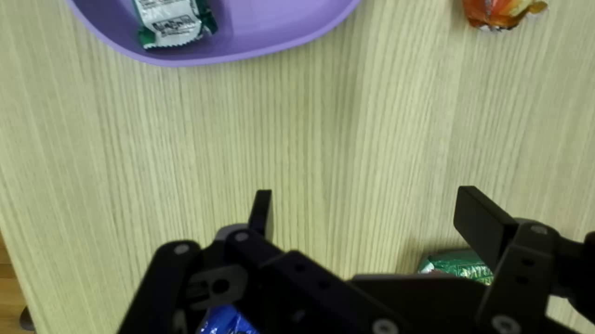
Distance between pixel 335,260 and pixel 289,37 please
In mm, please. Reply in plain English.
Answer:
Going straight from pixel 335,260 to pixel 289,37 covers 183 millimeters.
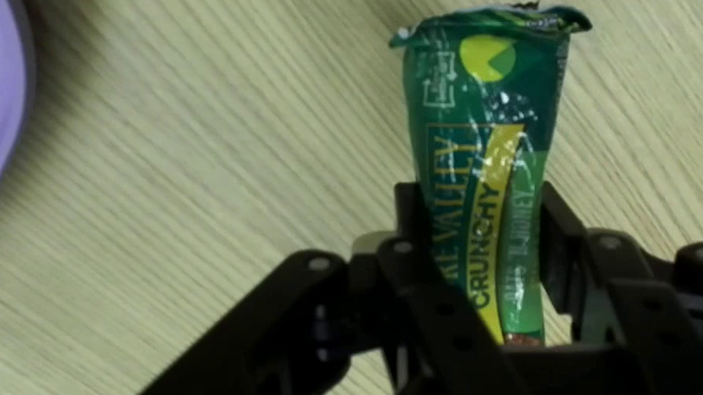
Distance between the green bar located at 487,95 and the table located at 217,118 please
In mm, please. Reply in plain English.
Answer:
Going straight from the green bar located at 487,95 to the table located at 217,118 covers 116 millimeters.
